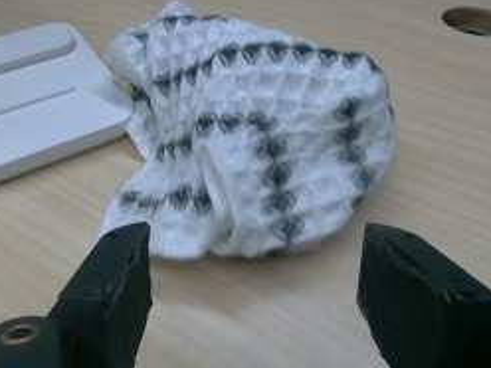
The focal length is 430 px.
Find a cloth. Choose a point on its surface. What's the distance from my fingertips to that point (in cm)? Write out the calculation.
Where the fingertips would meet: pixel (251, 250), depth ~ 11.2 cm
Cloth: pixel (264, 127), depth ~ 16.4 cm
Ahead = object depth - fingertip depth = 16.4 - 11.2 = 5.2 cm
Right of the fingertips ~ 0.9 cm
Down from the fingertips ~ -4.4 cm
Total distance = sqrt(ahead**2 + right**2 + down**2) = sqrt(5.2**2 + 0.9**2 + (-4.4)**2) = 6.9 cm
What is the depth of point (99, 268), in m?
0.078
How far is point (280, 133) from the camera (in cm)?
16.3
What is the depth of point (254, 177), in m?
0.155
